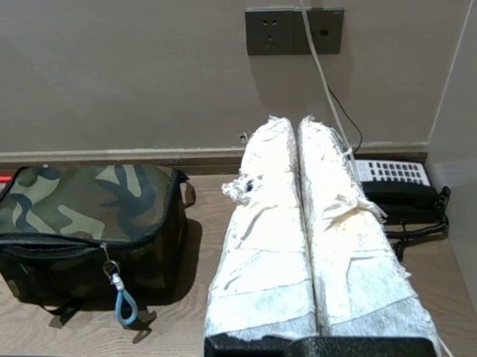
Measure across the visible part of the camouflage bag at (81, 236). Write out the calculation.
Actual span: about 25.1 cm
Edge pixels: (81, 165), (81, 302)
Span in pixels = 302 - 165 = 137 px
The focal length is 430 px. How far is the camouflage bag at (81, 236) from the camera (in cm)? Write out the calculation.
Depth = focal length * actual span / span in pixels = 430 * 25.1 / 137 = 78.8 cm
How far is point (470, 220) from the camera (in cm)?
78.5
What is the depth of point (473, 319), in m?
0.756
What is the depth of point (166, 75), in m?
0.852
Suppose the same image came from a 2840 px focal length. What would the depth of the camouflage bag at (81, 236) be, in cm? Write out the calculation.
Depth = focal length * actual span / span in pixels = 2840 * 25.1 / 137 = 520.3 cm
